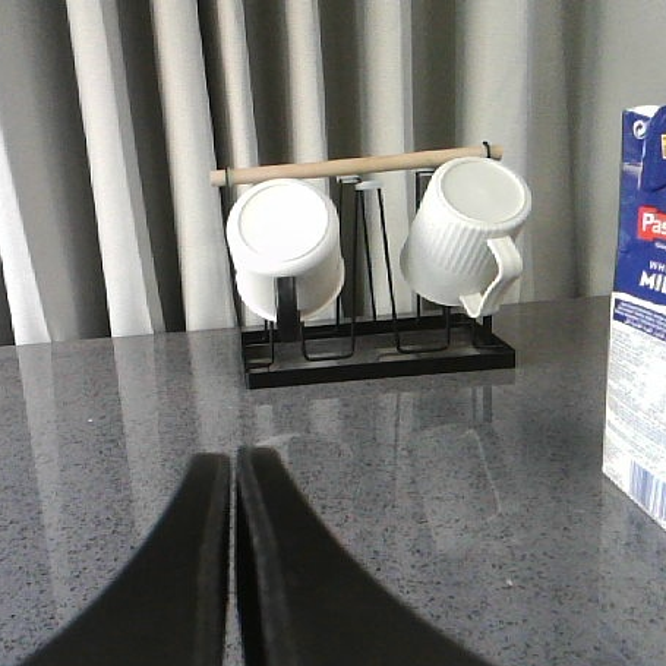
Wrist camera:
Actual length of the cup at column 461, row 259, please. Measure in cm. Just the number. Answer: 11.7
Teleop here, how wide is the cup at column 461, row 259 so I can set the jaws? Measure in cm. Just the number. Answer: 8.1
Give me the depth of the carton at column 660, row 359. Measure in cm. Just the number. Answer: 34.8
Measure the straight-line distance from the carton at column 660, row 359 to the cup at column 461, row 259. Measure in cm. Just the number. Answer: 20.9
